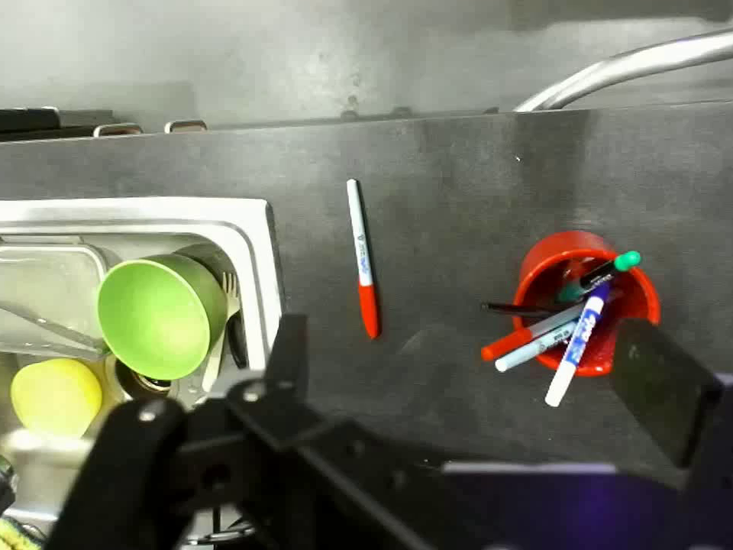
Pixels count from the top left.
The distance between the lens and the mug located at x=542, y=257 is 396 mm.
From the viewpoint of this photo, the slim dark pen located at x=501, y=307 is 419 mm away.
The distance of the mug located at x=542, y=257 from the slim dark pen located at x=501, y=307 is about 49 mm.
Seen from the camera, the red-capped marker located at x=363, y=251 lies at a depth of 484 mm.
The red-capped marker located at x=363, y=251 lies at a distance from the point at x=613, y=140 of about 213 mm.
